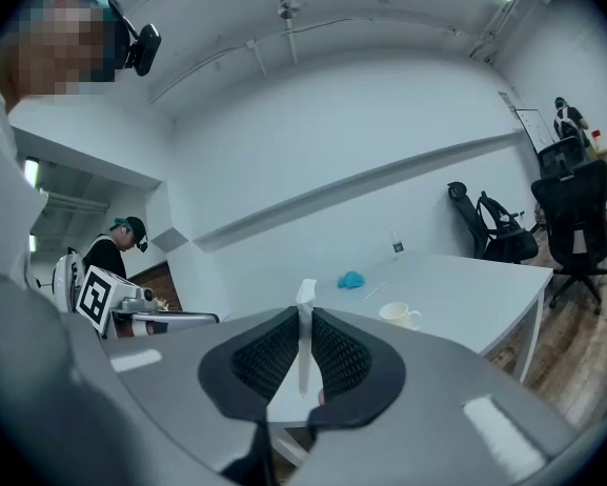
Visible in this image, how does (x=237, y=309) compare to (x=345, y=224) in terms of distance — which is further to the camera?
(x=237, y=309)

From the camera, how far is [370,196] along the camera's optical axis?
4.283ft

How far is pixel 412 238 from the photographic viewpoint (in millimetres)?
1272

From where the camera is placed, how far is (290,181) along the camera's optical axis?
4.048ft

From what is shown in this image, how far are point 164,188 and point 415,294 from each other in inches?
80.90

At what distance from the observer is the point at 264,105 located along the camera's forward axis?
1.251m

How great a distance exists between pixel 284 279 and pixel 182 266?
1.028 m

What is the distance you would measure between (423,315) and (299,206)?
1183 millimetres

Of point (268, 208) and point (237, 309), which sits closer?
point (268, 208)

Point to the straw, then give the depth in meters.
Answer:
(305, 295), 0.109 meters

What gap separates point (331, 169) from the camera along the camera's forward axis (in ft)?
3.920

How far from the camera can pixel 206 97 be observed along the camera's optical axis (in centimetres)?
133.5

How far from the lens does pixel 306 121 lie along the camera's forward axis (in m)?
1.210

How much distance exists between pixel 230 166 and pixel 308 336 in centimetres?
156.6

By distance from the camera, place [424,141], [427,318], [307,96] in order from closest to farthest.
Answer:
1. [427,318]
2. [424,141]
3. [307,96]

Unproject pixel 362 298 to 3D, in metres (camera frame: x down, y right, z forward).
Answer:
(0.278, 0.291, 0.747)

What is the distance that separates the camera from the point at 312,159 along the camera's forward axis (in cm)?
121.1

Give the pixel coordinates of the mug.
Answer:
(398,312)

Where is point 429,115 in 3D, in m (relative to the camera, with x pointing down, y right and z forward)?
(-1.304, 1.306, 1.074)
